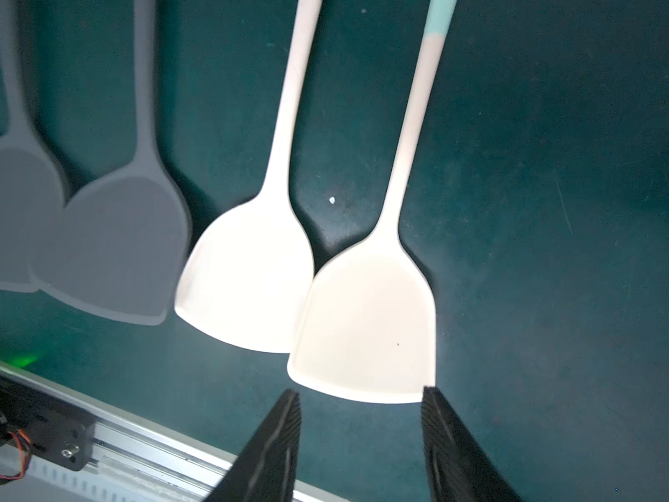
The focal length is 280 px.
> Tell me whether the mint-green handle at <435, 26> is above or below the gripper axis in the wrist view, and how far. A rough figure will do.
Up by 5 inches.
> Quick one: fingertip distance to the spatula at <365, 344>? A rough figure will do.
4 inches.
> how far forward must the claw go to be level with the mint-green handle at <435, 26>
A rough figure will do.
5 inches.
